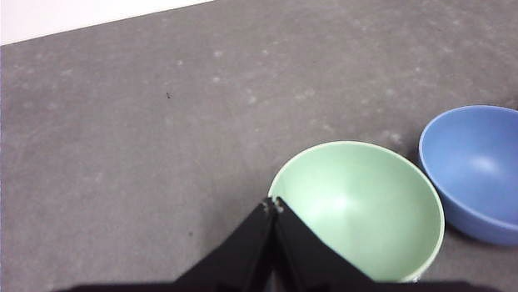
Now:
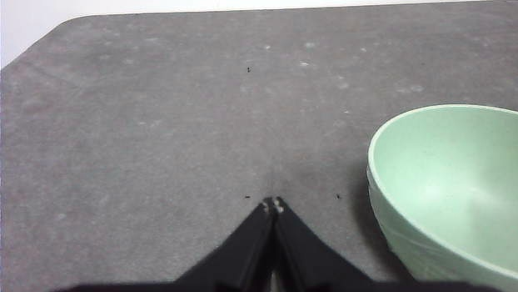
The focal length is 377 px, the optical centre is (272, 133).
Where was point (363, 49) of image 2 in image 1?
[265, 51]
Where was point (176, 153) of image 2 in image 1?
[125, 204]
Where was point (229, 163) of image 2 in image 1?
[171, 205]
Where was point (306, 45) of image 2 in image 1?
[214, 54]
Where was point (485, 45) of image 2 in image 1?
[364, 29]
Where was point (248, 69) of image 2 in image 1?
[168, 95]
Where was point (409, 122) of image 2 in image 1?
[293, 166]
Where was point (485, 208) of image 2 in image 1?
[354, 207]
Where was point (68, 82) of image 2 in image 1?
[4, 144]
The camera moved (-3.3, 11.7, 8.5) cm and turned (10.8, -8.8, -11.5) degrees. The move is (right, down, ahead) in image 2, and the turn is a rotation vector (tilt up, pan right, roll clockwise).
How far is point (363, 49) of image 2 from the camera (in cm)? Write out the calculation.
Same point in image 1: (265, 51)
Lens distortion: small
Corrected for the turn = (265, 51) rotated by (-10.8, 8.8, 11.5) degrees = (332, 129)
Disparity in y = 129 - 49 = 80 px
Pixels from centre = 129 - 133 = -4 px
Depth = (focal length * move down - pixels from centre * move ahead) / disparity = (377 * 11.7 - (-4) * 8.5) / 80 = (4410.9 - (-34)) / 80 = 4444.9 / 80 = 55.6 cm
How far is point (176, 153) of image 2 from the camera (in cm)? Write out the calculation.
Same point in image 1: (125, 204)
Lens distortion: small
Corrected for the turn = (125, 204) rotated by (-10.8, 8.8, 11.5) degrees = (165, 250)
Disparity in y = 250 - 153 = 97 px
Pixels from centre = 250 - 133 = 117 px
Depth = (focal length * move down - pixels from centre * move ahead) / disparity = (377 * 11.7 - 117 * 8.5) / 97 = (4410.9 - 994.5) / 97 = 3416.4 / 97 = 35.2 cm
